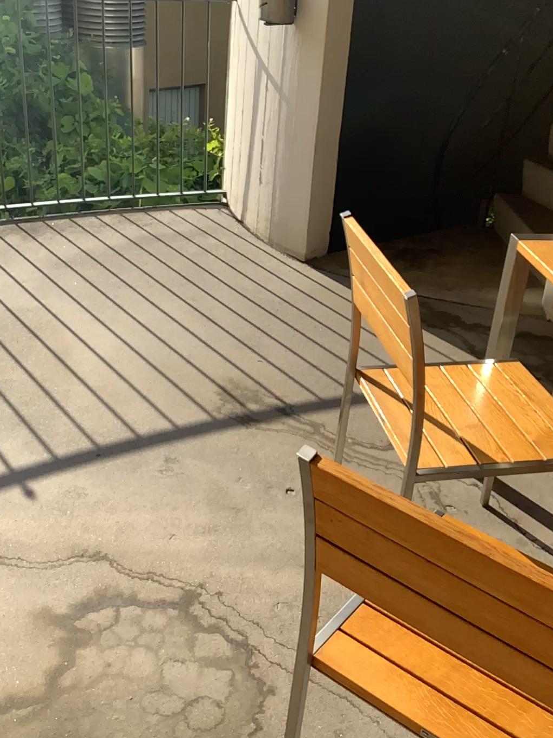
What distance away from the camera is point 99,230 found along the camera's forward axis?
13.3 feet

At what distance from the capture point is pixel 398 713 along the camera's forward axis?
1296mm

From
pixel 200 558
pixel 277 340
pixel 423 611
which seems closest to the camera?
pixel 423 611

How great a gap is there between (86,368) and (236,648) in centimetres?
131

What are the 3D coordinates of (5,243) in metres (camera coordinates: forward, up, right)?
(3.86, 0.57, -1.22)

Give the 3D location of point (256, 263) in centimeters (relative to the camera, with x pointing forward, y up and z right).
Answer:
(382, 47, -9)

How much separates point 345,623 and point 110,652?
2.16 ft

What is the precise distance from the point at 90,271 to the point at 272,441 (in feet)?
4.56

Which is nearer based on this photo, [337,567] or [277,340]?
[337,567]

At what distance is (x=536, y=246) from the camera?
217 centimetres

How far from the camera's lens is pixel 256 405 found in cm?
282

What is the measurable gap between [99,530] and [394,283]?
0.97 m

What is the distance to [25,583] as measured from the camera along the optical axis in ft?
6.70

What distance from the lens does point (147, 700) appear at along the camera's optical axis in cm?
179

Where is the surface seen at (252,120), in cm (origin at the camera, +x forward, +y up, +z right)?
(405, 118, -11)

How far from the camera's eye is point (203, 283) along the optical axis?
360cm

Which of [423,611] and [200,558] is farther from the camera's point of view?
[200,558]

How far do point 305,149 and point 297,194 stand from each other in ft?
0.69

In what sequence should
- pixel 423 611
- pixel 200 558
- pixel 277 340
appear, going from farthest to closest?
1. pixel 277 340
2. pixel 200 558
3. pixel 423 611

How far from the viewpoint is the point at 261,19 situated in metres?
3.79

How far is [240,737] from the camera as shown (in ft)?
5.69

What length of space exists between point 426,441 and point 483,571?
0.90 metres
